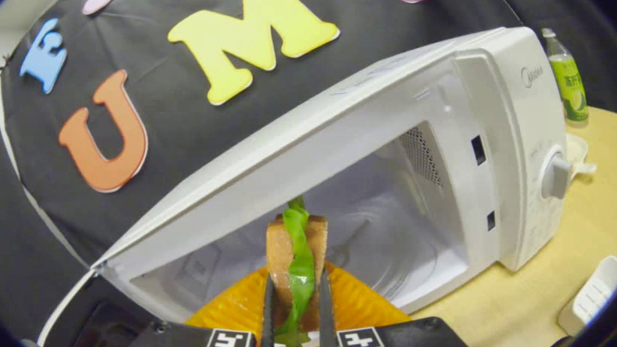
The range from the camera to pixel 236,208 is 14 cm.
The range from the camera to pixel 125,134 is 44 cm.
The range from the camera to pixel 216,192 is 13 cm.
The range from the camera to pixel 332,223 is 39 cm.
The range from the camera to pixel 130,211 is 49 cm.
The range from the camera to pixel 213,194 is 13 cm.
